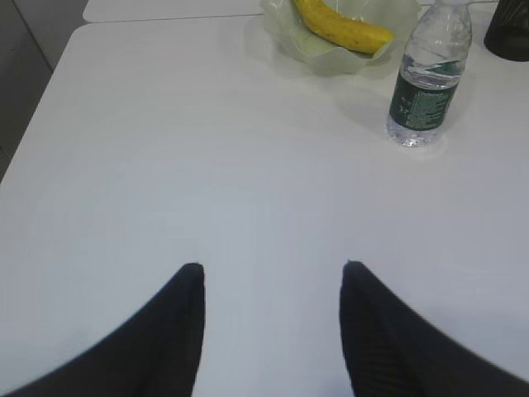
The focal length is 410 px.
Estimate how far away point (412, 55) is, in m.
0.39
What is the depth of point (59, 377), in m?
0.07
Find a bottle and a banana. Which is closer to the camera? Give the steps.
Bottle: pixel (432, 66), depth ≈ 38.5 cm
Banana: pixel (359, 36), depth ≈ 55.3 cm
Depths: 38.5 < 55.3
Closer: bottle
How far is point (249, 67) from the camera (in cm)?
56.9
